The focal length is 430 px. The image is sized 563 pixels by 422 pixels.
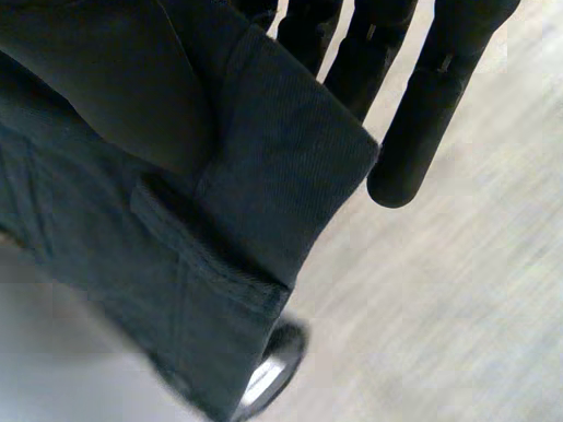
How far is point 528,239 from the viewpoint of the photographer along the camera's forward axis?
41.5 cm

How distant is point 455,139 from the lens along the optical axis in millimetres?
432

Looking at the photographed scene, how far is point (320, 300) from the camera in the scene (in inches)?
18.24

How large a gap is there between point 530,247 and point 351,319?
7.18 inches

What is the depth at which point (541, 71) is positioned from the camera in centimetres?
41.3

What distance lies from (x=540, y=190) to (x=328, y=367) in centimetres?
26.8

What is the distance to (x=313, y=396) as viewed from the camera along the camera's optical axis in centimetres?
45.3

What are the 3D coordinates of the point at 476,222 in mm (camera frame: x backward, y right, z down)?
(-426, 188, 11)

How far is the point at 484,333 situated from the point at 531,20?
0.996 ft

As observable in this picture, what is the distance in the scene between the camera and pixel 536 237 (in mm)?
413

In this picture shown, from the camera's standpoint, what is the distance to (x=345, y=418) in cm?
44.2

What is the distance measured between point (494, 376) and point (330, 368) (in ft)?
0.50

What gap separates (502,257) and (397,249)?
0.10 metres

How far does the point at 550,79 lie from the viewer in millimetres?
411

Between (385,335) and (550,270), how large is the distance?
16.3cm

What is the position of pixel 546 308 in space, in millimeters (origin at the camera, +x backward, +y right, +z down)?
(-409, 242, 89)

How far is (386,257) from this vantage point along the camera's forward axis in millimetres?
447

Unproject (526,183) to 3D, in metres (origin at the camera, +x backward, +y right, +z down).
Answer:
(-0.416, 0.231, -0.027)
